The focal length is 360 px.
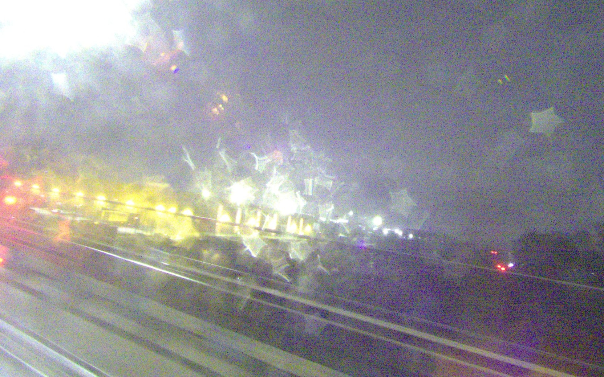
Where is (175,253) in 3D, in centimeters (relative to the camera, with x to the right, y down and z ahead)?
(-259, 128, 731)

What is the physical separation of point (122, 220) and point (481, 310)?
211 ft

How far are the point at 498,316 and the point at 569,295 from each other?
60895 millimetres

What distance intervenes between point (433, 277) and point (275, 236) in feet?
8.89

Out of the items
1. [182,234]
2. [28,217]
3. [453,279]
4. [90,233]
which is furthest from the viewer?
[28,217]

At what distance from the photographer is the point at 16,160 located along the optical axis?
8.79 metres

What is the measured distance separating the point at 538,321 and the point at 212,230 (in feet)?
215

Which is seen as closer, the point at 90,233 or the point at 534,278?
the point at 534,278

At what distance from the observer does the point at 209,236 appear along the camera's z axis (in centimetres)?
699

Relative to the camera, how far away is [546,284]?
424 centimetres

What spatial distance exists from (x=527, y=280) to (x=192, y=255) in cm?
574

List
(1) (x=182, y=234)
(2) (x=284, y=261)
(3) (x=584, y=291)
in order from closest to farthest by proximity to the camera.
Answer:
(3) (x=584, y=291), (2) (x=284, y=261), (1) (x=182, y=234)

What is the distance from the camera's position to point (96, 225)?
8771 mm

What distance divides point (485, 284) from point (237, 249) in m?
4.12

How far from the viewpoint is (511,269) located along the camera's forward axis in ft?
14.6

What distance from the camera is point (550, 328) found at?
5150 cm

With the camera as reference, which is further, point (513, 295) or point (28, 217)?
point (28, 217)

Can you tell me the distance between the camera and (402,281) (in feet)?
16.4

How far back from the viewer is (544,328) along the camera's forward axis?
167ft

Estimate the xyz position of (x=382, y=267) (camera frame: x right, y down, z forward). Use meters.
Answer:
(1.19, 1.12, 5.20)

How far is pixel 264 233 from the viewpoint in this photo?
640 cm

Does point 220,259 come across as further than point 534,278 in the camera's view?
Yes

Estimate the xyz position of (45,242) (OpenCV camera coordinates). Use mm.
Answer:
(-3021, 625, 4215)
